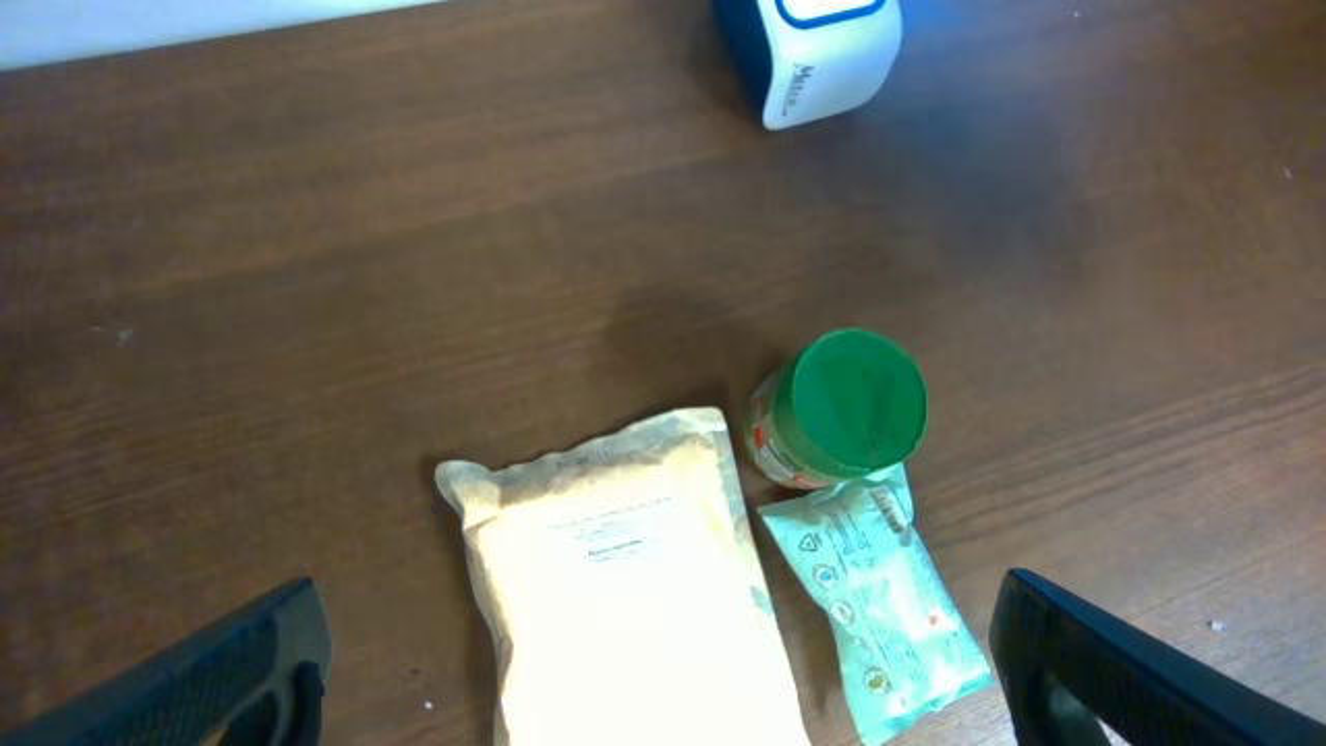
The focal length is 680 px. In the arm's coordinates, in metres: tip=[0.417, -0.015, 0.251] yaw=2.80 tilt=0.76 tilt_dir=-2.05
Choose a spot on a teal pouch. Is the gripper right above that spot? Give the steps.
Teal pouch: pixel (914, 664)
Spot straight below the gripper: (595, 587)
Error right in the image ~ 0.154 m
Error up in the image ~ -0.034 m
Image right, in the arm's axes = (cos(yaw), sin(yaw)) = (cos(2.80), sin(2.80)) = (-0.942, 0.335)
Image up, in the arm's axes = (-sin(yaw), cos(yaw)) = (-0.335, -0.942)
Move = error right * image right + error up * image up = 0.154 * (-0.942, 0.335) + (-0.034) * (-0.335, -0.942) = (-0.134, 0.084) m
Goal = tip + move = (0.417, -0.015) + (-0.134, 0.084) = (0.283, 0.069) m
Length of the move = sqrt((-0.134)**2 + 0.084**2) = 0.158 m
Lined up (within 0.02 m)? 0.158 >= 0.02, so no
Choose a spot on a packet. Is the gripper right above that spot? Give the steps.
Packet: pixel (614, 562)
Spot straight below the gripper: (595, 587)
Error right in the image ~ 0.010 m
Error up in the image ~ 0.012 m
Image right, in the arm's axes = (cos(yaw), sin(yaw)) = (cos(2.80), sin(2.80)) = (-0.942, 0.335)
Image up, in the arm's axes = (-sin(yaw), cos(yaw)) = (-0.335, -0.942)
Move = error right * image right + error up * image up = 0.010 * (-0.942, 0.335) + 0.012 * (-0.335, -0.942) = (-0.013, -0.008) m
Goal = tip + move = (0.417, -0.015) + (-0.013, -0.008) = (0.404, -0.023) m
Length of the move = sqrt((-0.013)**2 + (-0.008)**2) = 0.015 m
Lined up (within 0.02 m)? 0.015 < 0.02, so yes
